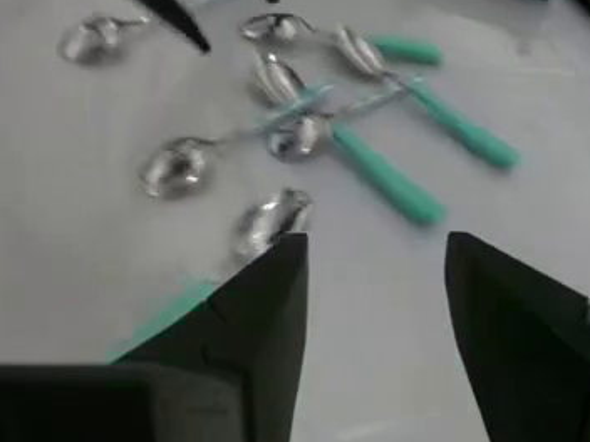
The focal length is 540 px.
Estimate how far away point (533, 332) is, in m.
0.07
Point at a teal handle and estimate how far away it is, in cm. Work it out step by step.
Position in the image: (411, 200)
Opposite edges: (333, 136), (436, 221)
Apparent size = √((436 − 333)² + (221 − 136)²) = 134 px
True size ≈ 9.8 cm
Depth = focal length × true size / apparent size = 540 × 9.8 / 134 = 39.5 cm
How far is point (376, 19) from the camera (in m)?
0.55
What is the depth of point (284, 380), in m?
0.08
